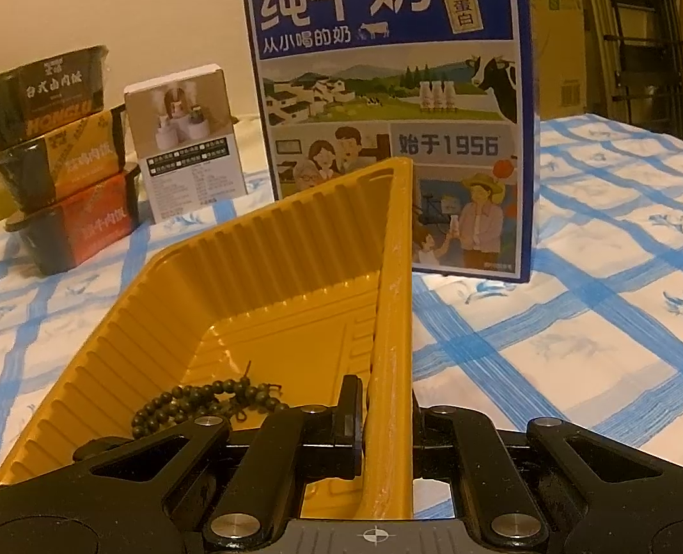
[request] Quick one: depth of pixel (444, 381), in cm? Leave out the unit.
[reply] 27.1
[request] distance from camera to pixel (332, 236), in cm? Leave out the unit.
[reply] 29.7
[request] How far is pixel (309, 308) from where the picture was taken, in cm? Leave out the unit.
[reply] 30.0
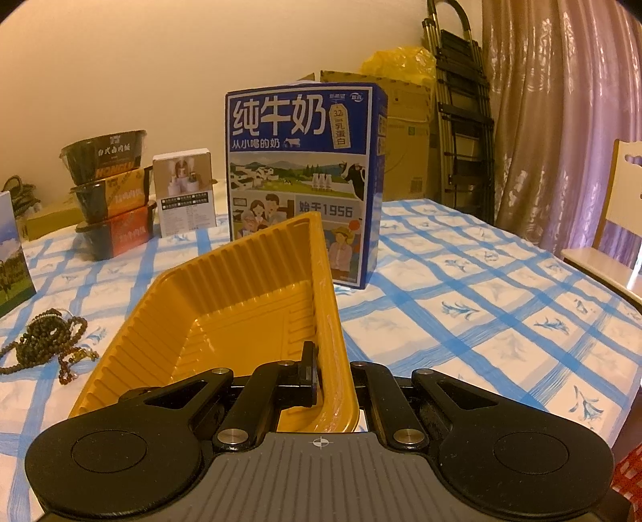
[request] Quick one: depth of pixel (551, 280), in cm? Leave out the unit.
[reply] 44.5
[request] distance from camera to pixel (405, 38), in cm? Leave out the unit.
[reply] 114.5
[request] How far is pixel (92, 262) from where the picture was taken, in cm? Leave out the unit.
[reply] 48.7
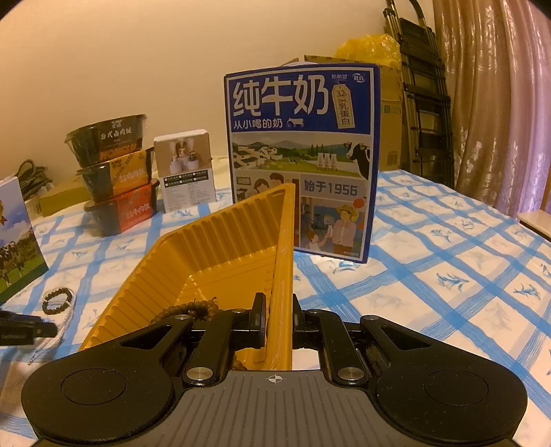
[request] Quick one: depth of pixel (374, 240), in cm? Leave out the unit.
[reply] 41.6
[request] distance from camera to pixel (157, 254), in cm? Leave out the unit.
[reply] 28.3
[request] How far is pixel (404, 72) from where the picture was taken, in cm? Leave out the unit.
[reply] 108.5
